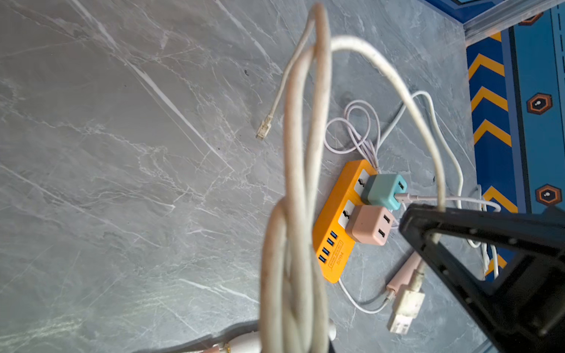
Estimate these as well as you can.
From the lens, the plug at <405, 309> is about 0.15m away.
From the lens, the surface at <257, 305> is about 0.28m away.
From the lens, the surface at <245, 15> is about 0.30m away.
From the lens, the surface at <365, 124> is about 0.39m away.
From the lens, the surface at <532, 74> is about 0.54m away.
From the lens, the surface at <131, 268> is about 0.23m away.
